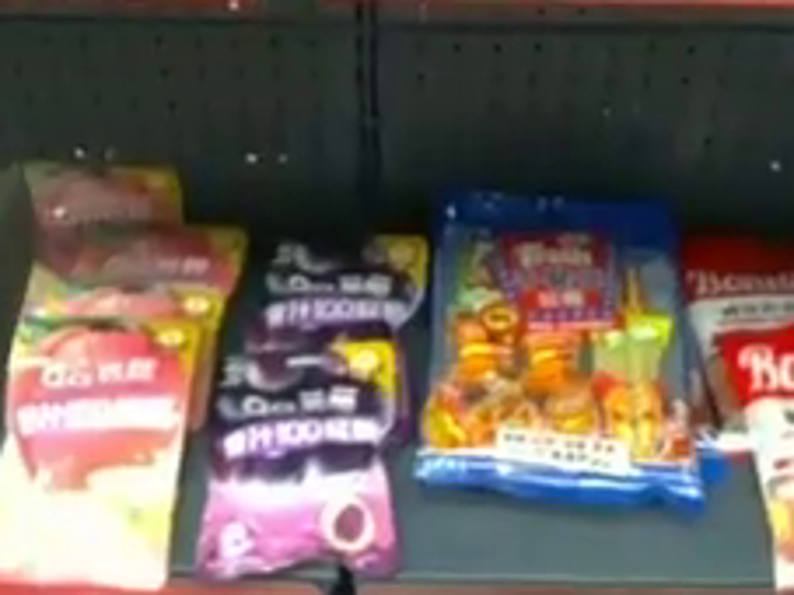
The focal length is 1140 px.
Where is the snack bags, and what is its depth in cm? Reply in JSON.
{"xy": [330, 404], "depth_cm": 67.9}
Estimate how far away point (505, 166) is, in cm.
78.3
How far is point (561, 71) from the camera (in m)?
0.73
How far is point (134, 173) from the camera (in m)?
0.79
